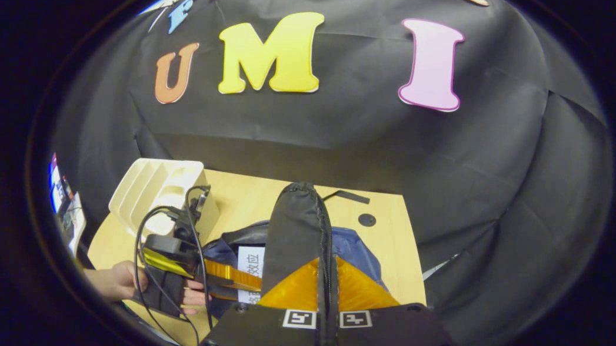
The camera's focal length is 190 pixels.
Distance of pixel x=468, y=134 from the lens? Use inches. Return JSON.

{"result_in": 16.3}

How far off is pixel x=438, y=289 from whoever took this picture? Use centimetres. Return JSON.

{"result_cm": 58.8}

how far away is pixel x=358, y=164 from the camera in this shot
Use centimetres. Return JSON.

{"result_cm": 60.0}

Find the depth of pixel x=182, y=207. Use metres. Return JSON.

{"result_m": 0.377}

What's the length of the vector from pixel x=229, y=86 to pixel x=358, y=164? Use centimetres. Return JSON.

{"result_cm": 52.9}

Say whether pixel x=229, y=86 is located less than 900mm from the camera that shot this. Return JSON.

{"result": true}

